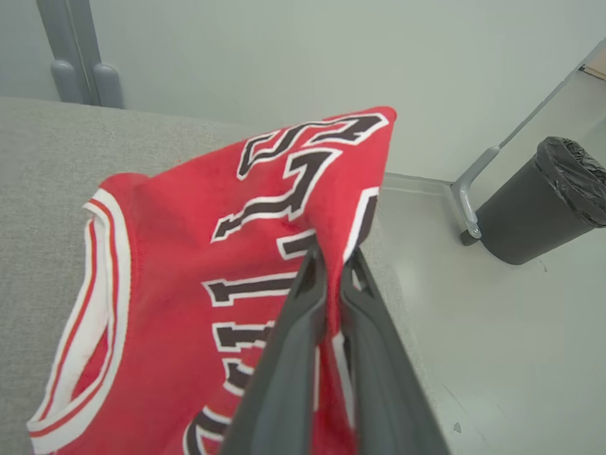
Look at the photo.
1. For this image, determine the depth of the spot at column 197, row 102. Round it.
About 65 centimeters
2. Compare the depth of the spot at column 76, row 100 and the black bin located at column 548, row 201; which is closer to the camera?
The spot at column 76, row 100
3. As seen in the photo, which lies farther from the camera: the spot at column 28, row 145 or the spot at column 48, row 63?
The spot at column 48, row 63
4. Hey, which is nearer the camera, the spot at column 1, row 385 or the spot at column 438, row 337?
The spot at column 1, row 385
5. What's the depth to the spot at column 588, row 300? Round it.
About 99 centimeters
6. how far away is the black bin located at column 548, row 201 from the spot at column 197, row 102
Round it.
About 88 centimeters
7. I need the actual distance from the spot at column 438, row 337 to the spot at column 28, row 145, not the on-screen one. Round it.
About 88 centimeters
